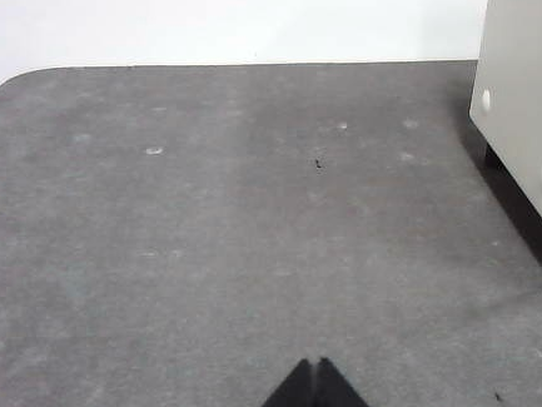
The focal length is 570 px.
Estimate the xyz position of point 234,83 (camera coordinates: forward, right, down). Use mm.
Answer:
(656, -40, -135)

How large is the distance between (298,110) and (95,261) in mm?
286

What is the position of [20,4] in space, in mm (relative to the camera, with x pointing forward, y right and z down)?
(683, -280, -223)

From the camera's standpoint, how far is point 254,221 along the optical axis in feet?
1.309

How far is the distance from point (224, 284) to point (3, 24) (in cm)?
51.8

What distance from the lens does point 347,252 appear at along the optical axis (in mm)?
361

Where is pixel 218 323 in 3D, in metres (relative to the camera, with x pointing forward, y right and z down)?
(0.308, -0.028, 0.065)

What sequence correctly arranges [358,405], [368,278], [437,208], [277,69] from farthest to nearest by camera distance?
[277,69] → [437,208] → [368,278] → [358,405]

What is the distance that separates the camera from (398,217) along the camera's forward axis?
0.395 m

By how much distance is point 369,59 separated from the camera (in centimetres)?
70.9

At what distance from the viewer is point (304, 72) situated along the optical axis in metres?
0.684

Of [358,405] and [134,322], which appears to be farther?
[134,322]

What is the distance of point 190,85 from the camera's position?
0.656 meters

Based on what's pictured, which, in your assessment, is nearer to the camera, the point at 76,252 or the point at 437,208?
the point at 76,252

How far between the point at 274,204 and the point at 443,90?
295 mm

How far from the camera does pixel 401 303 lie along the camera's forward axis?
315 millimetres

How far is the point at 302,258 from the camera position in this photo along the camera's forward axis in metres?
0.357

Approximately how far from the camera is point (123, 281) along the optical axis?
0.346 meters

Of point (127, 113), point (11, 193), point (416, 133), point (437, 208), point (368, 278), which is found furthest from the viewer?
point (127, 113)

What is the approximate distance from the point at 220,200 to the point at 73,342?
0.158 m

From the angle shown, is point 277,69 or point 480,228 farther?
point 277,69

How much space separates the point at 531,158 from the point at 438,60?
0.393 meters

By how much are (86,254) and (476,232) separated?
255 millimetres
